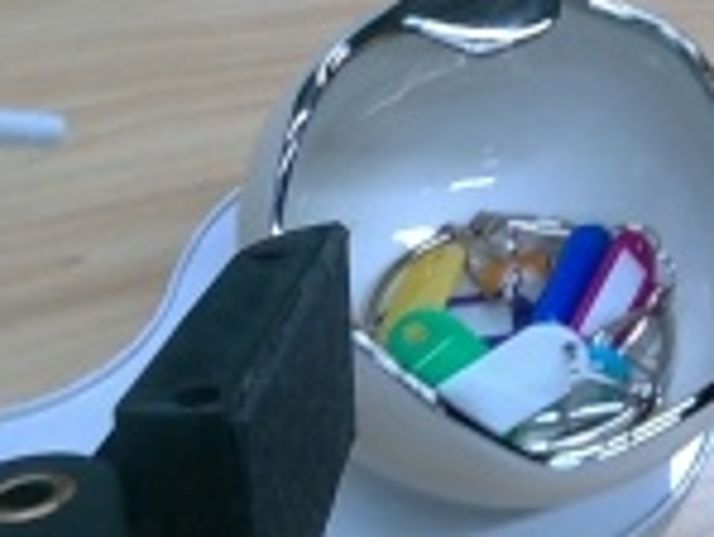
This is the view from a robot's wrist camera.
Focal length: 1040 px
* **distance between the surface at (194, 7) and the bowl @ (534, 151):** 0.179 m
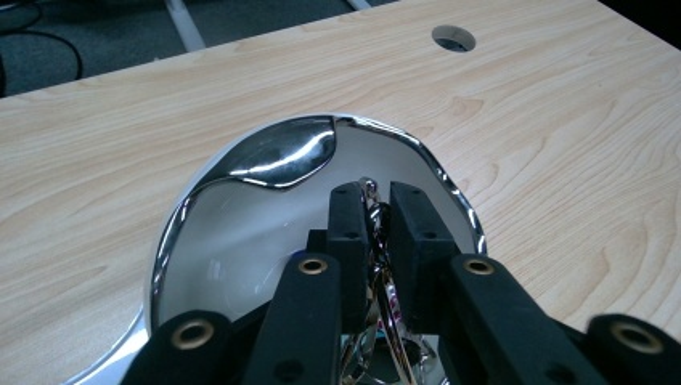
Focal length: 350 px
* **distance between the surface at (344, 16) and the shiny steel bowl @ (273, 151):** 0.312 m
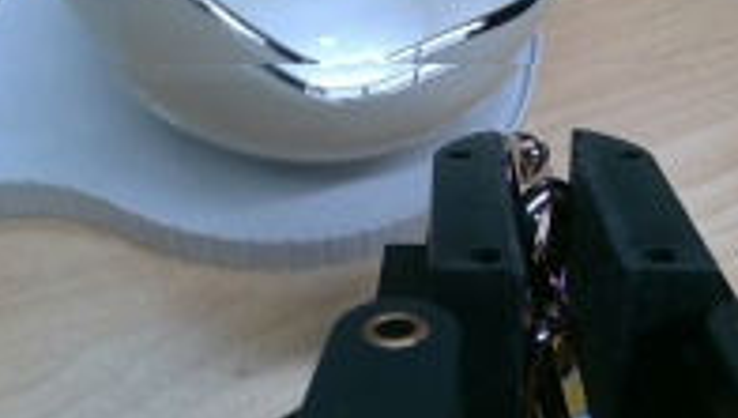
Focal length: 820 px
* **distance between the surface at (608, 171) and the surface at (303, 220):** 0.136 m
